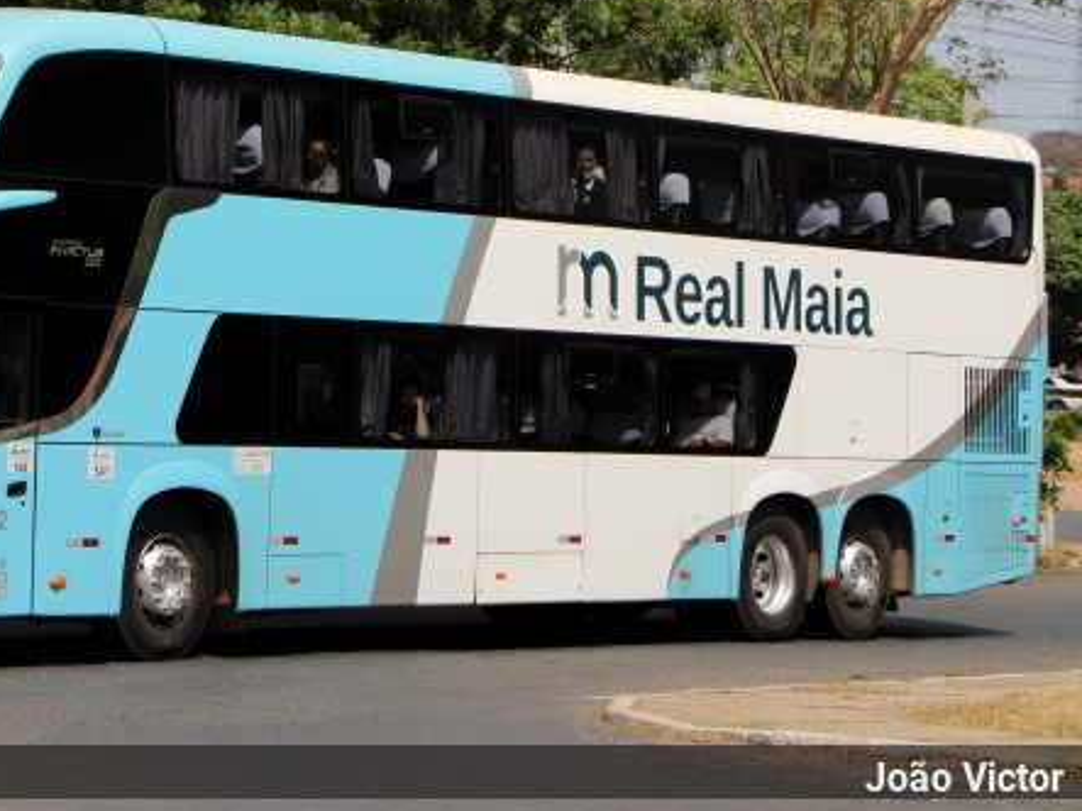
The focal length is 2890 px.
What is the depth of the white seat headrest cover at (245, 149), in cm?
1898.4
